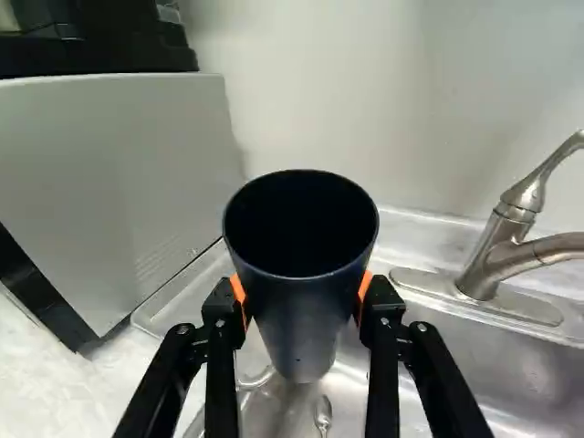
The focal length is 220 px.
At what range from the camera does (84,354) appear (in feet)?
0.891

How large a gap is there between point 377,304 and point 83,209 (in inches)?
11.68

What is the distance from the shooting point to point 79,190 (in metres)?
0.214

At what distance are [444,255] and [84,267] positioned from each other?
551mm

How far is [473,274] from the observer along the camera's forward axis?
0.323 m

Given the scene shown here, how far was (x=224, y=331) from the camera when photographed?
115mm

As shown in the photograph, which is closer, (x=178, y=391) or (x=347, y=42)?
(x=178, y=391)

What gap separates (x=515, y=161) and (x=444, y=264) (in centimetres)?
19.9

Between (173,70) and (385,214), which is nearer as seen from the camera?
(173,70)

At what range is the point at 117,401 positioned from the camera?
232 mm

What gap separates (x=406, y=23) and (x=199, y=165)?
1.206ft

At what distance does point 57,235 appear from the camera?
0.692 ft

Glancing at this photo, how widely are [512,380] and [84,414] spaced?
57.0 centimetres

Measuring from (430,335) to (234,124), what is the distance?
0.503 m

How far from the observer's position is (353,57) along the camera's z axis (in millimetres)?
331

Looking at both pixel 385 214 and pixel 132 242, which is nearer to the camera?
pixel 132 242

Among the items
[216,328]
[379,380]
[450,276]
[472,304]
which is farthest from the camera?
[450,276]

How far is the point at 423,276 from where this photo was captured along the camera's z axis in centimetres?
37.1

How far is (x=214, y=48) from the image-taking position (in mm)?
394

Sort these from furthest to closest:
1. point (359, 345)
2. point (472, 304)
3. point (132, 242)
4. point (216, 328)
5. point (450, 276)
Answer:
1. point (359, 345)
2. point (450, 276)
3. point (472, 304)
4. point (132, 242)
5. point (216, 328)

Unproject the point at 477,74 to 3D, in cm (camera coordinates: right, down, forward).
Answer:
(24.5, -21.5, 28.8)

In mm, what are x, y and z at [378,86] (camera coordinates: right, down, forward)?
(124, -228, 340)

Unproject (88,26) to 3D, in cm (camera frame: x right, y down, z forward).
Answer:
(-21.4, -20.5, 20.1)
